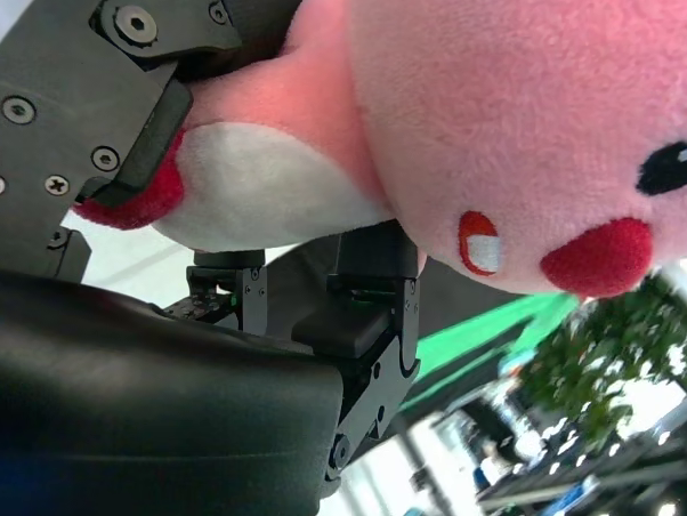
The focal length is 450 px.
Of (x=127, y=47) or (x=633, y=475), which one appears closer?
(x=127, y=47)

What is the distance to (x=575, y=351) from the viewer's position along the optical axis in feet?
12.15

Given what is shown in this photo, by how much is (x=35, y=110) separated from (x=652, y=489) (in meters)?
4.55

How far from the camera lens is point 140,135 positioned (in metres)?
0.07

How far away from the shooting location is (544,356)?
3.77 metres

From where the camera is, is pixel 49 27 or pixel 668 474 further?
pixel 668 474

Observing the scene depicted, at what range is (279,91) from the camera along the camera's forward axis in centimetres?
8.1

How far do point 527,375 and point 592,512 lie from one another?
1164 millimetres

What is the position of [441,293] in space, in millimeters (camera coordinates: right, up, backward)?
(170, -63, -781)

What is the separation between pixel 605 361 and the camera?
363.0cm

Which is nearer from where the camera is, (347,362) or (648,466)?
(347,362)

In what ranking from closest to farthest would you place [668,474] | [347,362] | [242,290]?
[347,362] → [242,290] → [668,474]

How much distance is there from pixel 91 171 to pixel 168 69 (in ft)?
0.08

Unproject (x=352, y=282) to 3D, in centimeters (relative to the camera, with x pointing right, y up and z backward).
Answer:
(0.3, -0.7, -13.5)

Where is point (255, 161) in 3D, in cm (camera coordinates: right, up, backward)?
(-1.6, 1.7, -8.1)

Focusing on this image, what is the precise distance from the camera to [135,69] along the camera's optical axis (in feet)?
0.24

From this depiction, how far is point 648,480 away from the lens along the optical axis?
3.42 m

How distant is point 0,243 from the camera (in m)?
0.06

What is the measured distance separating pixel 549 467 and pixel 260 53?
4294 mm

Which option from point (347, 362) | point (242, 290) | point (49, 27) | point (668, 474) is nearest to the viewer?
point (49, 27)

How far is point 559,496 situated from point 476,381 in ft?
10.09

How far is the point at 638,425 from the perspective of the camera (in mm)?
3513

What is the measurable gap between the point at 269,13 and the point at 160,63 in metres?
0.03
